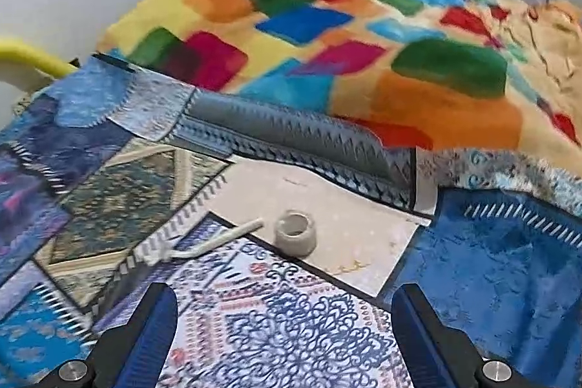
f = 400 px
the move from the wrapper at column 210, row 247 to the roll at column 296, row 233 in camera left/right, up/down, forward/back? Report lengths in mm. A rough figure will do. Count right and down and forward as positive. [82, -14, 5]
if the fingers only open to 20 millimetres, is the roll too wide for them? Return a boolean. True
